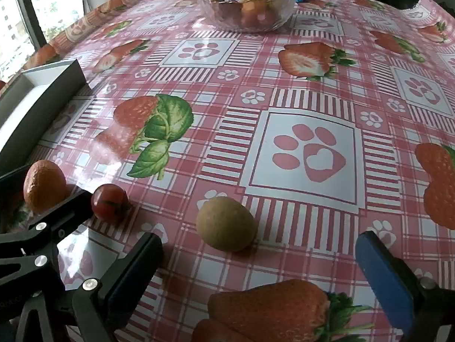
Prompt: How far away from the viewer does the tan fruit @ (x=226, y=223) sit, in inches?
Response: Around 3.9 inches.

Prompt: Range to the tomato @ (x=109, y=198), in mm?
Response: Around 108 millimeters.

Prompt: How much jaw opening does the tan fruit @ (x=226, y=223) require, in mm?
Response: Around 30 millimeters.

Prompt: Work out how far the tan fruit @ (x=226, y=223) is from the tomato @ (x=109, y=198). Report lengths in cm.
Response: Around 7.0 centimeters.

